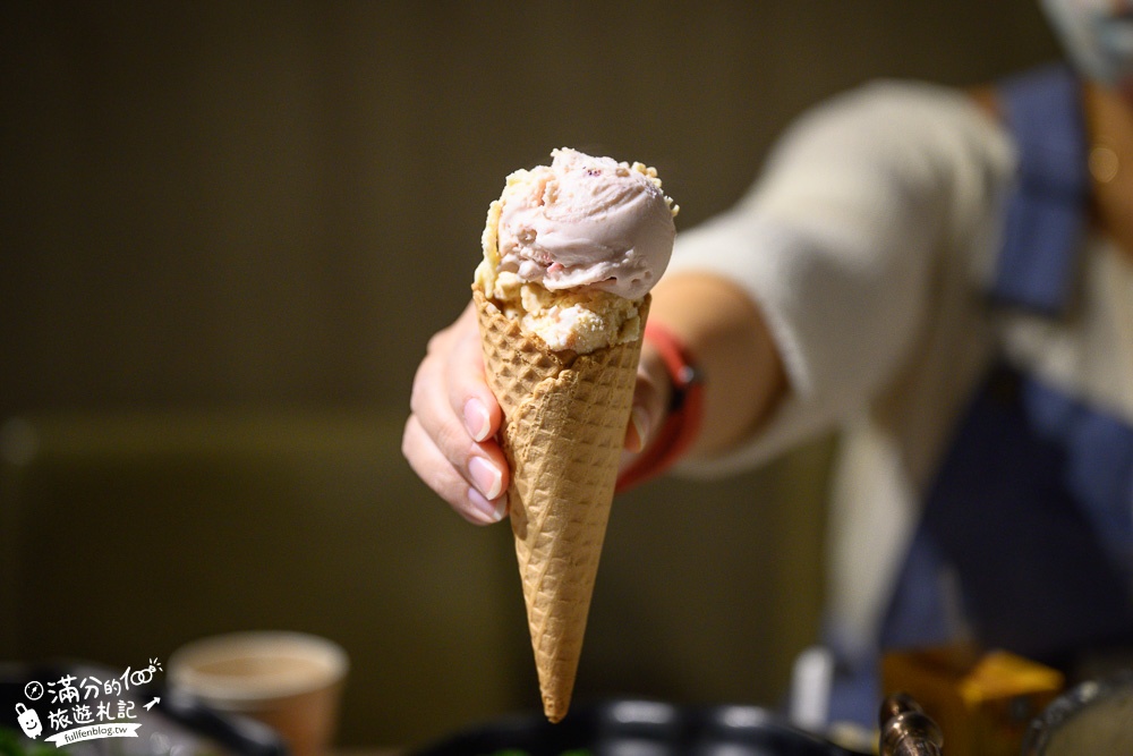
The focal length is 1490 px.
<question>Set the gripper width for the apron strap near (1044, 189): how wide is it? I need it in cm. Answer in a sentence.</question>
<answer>I'd estimate 4 cm.</answer>
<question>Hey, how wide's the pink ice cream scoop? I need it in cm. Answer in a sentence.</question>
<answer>I'd estimate 6 cm.</answer>
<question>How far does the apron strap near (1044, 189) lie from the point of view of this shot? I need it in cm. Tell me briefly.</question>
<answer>Depth: 86 cm.</answer>
